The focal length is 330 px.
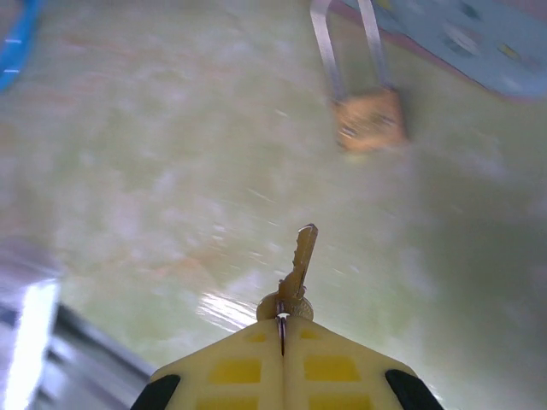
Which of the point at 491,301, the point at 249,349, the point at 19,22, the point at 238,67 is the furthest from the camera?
the point at 19,22

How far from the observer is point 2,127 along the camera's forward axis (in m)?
0.304

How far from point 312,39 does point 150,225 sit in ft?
0.499

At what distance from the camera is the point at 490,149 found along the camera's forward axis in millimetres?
146

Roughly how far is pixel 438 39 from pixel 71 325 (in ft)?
0.953

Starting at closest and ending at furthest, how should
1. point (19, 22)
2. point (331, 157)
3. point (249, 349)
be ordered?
point (249, 349) → point (331, 157) → point (19, 22)

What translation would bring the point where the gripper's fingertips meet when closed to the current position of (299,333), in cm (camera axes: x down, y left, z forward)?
(-0.6, -0.4, -1.3)

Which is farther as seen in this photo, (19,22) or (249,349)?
(19,22)

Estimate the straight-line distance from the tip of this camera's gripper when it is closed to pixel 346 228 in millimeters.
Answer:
86

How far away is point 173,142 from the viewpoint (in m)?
0.219

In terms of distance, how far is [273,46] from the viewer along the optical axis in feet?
0.644

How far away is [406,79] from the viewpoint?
164 mm

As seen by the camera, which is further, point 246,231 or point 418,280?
point 246,231

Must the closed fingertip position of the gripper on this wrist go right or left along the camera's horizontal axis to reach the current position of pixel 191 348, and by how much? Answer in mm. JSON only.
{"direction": "left", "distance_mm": 52}

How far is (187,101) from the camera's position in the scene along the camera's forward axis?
0.716ft

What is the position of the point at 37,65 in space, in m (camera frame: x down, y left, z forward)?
(-0.124, 0.212, 0.292)

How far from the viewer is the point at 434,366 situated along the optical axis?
0.146 m

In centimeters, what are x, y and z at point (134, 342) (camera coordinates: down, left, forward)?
(8.9, 9.2, 21.5)

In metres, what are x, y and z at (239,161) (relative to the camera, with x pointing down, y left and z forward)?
(-0.026, 0.021, 0.197)

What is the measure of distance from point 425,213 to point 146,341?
0.182 meters

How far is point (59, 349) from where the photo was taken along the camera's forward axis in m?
0.243

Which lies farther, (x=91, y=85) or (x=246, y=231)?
(x=91, y=85)

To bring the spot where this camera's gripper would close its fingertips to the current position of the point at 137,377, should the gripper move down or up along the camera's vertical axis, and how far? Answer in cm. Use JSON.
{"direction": "down", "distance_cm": 7.4}

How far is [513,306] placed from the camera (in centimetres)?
13.7

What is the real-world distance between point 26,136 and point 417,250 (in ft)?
1.060
